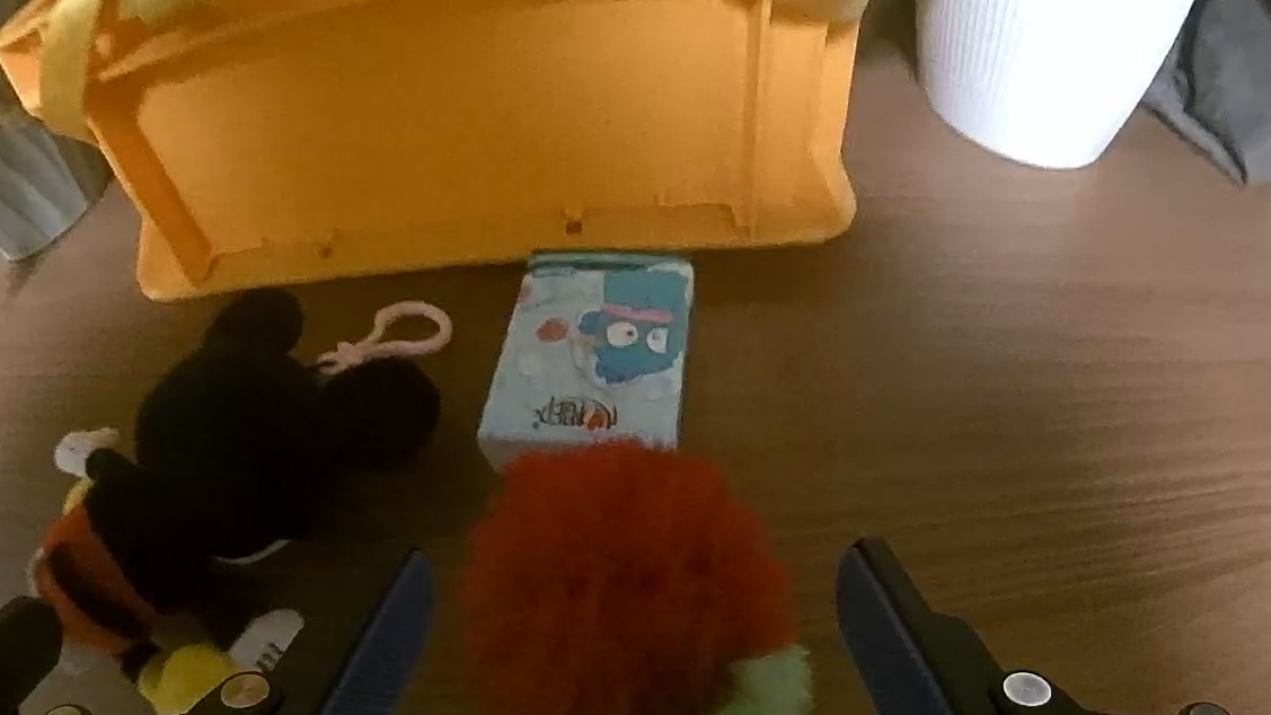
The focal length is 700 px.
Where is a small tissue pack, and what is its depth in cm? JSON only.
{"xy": [596, 365], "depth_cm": 18.6}
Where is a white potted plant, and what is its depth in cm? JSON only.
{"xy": [1064, 16], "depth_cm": 20.6}
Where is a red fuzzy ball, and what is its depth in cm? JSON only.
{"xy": [624, 580], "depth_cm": 12.6}
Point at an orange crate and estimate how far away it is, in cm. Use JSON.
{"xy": [455, 106], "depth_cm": 19.9}
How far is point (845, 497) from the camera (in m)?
0.190
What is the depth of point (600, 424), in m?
0.176
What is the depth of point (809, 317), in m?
0.228
